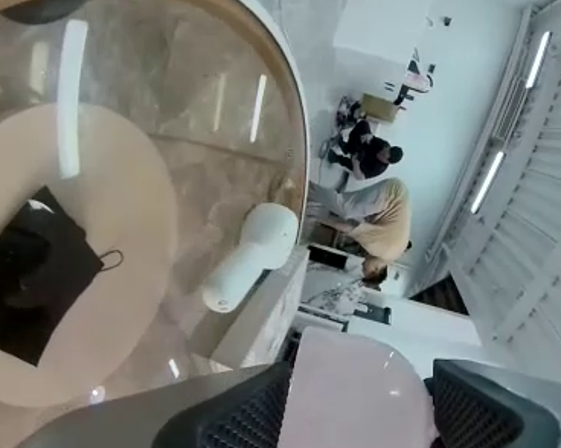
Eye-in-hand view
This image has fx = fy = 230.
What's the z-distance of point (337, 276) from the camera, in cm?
198.8

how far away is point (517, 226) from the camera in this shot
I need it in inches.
86.9

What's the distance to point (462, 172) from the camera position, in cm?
394.5

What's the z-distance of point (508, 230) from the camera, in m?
2.398

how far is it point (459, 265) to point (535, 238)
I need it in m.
1.644

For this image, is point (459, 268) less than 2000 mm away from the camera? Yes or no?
no

